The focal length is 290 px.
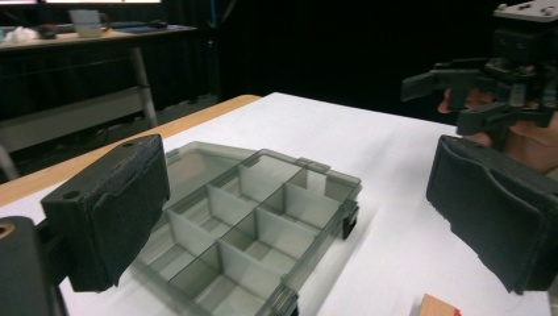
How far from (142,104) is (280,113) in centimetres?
149.2

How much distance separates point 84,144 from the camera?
1.929 metres

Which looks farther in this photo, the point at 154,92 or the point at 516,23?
the point at 154,92

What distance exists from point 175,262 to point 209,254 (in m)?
0.052

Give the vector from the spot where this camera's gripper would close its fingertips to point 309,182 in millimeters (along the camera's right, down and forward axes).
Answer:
(31, 33, 229)

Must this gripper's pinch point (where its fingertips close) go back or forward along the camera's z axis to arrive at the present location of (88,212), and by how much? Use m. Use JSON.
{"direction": "back", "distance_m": 0.049}

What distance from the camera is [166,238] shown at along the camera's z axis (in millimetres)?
270

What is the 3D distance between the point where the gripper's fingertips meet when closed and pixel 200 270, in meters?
0.157

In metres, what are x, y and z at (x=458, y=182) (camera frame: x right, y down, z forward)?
(0.050, 0.007, 0.079)

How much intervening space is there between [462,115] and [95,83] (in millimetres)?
2008

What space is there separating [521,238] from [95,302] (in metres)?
0.271

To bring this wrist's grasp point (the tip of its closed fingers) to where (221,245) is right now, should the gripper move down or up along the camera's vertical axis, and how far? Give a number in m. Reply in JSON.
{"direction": "down", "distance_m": 0.073}

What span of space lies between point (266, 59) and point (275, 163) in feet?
3.384

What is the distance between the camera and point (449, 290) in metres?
0.230

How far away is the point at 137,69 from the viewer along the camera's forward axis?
1.673 m

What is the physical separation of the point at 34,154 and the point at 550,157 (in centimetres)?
228.5

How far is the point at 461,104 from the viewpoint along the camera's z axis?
0.326 m

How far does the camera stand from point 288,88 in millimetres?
1233

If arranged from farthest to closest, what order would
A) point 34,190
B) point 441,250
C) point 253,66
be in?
1. point 253,66
2. point 34,190
3. point 441,250

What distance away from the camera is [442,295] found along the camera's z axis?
226 millimetres

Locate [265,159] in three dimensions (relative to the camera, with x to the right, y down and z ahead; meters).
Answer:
(-0.017, 0.002, 0.355)

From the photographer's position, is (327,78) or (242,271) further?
(327,78)

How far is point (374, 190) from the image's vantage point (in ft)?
1.158

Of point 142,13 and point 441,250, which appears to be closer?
point 441,250

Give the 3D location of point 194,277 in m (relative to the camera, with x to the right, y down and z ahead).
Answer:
(-0.064, 0.089, 0.213)

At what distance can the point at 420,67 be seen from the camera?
2.668ft

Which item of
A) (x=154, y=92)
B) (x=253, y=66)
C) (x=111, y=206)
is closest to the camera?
(x=111, y=206)
